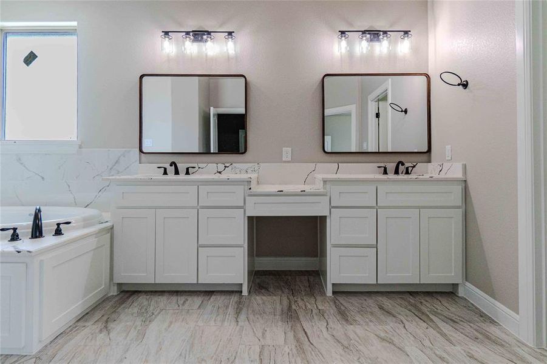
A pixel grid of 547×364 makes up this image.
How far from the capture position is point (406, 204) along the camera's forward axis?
7.51ft

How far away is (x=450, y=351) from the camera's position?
1582 millimetres

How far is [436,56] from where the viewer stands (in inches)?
107

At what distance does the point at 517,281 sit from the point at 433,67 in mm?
1863

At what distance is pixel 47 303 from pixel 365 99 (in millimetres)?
2679

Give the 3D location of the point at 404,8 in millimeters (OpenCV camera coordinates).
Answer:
(1176, -1562, 2881)

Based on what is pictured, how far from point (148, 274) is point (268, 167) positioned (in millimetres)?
1303

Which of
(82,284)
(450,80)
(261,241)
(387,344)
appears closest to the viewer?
(387,344)

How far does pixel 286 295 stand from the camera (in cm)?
233

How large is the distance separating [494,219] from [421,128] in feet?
3.68

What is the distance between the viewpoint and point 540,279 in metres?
1.62

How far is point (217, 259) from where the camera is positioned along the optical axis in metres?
2.31

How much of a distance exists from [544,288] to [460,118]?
122 centimetres

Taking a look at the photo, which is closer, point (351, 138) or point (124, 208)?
point (124, 208)

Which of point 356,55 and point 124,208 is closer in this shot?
point 124,208

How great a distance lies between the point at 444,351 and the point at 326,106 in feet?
6.58

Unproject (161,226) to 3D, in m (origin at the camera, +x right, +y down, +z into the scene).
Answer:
(-0.81, 0.32, 2.31)

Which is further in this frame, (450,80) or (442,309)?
(450,80)

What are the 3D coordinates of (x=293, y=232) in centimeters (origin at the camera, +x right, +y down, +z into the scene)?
(18, 46, 293)

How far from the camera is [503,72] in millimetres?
1868

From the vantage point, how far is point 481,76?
2.07m

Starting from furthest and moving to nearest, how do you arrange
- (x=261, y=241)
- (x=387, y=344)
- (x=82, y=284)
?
(x=261, y=241), (x=82, y=284), (x=387, y=344)

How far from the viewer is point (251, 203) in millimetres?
2291
